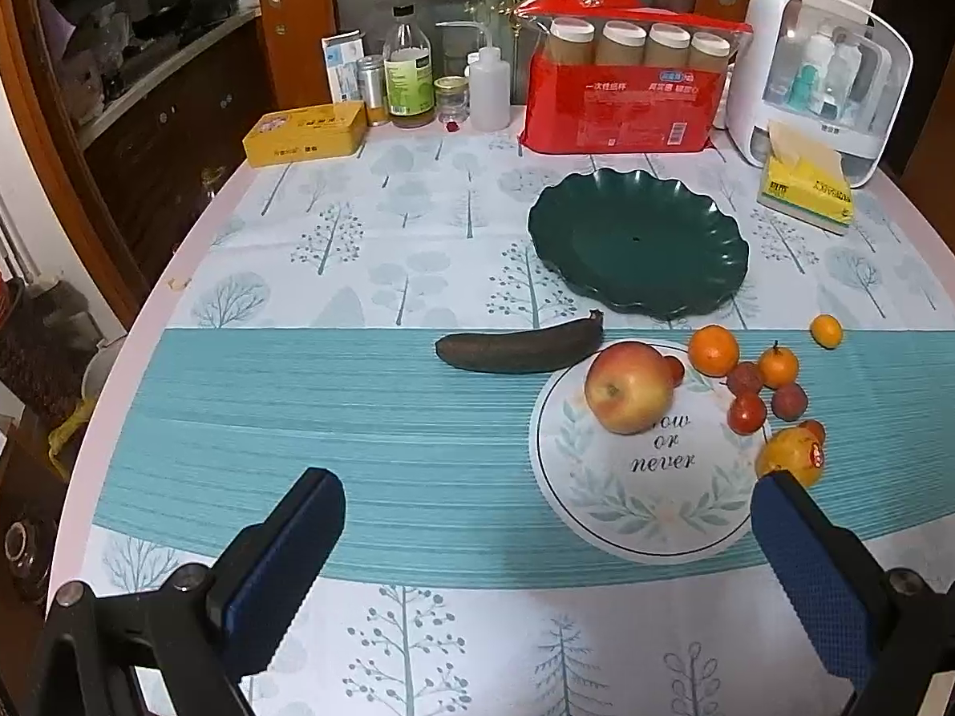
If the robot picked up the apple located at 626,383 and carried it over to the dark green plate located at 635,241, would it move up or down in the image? up
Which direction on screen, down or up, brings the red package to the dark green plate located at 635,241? down
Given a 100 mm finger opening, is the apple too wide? No.
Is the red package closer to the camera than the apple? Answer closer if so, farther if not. farther
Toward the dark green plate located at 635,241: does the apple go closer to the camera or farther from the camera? farther
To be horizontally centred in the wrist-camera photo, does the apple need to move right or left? left
